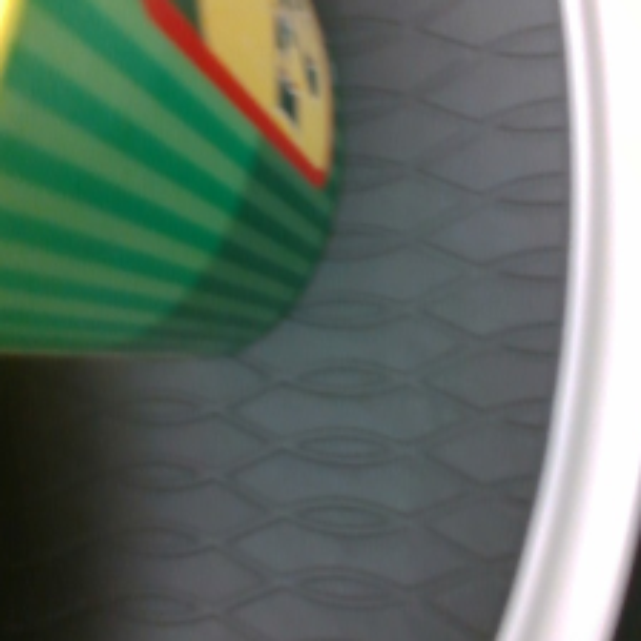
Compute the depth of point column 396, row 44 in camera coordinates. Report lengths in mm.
Looks like 154 mm.
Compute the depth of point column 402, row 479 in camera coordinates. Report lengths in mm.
Looks like 150 mm.
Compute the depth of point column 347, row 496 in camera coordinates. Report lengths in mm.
Looks like 152 mm.
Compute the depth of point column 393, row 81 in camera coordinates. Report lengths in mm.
Looks like 153 mm.
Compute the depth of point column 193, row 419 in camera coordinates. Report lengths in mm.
Looks like 160 mm.
